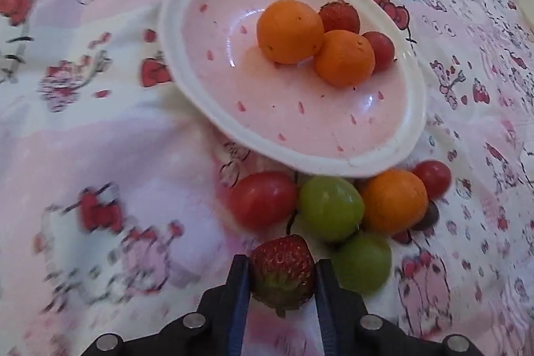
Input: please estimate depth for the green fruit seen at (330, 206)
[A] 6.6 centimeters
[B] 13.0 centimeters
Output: B
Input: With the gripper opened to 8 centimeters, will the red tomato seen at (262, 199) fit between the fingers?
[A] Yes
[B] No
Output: A
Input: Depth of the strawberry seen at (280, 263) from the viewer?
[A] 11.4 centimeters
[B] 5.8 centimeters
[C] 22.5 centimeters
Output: A
